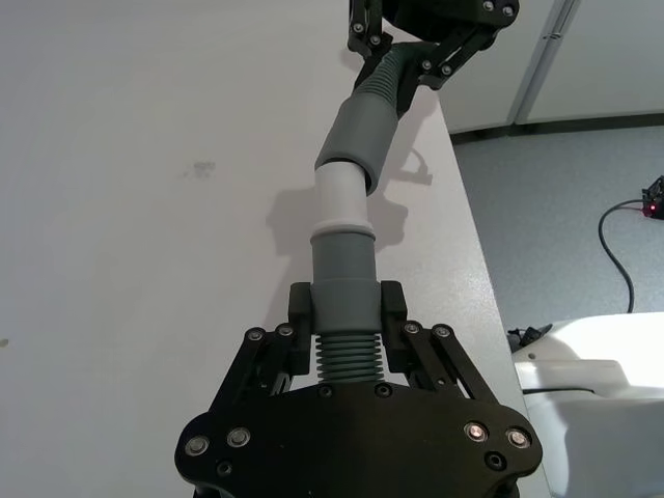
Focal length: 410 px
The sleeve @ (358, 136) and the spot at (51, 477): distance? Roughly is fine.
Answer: Roughly 21 centimetres
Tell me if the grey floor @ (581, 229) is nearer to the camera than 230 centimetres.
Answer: Yes
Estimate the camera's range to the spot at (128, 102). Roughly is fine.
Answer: Roughly 32 centimetres
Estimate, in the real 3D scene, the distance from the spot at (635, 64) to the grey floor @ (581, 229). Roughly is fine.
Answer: Roughly 43 centimetres
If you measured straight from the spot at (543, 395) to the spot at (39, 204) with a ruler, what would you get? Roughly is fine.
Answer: Roughly 58 centimetres
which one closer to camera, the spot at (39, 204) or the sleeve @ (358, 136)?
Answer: The sleeve @ (358, 136)
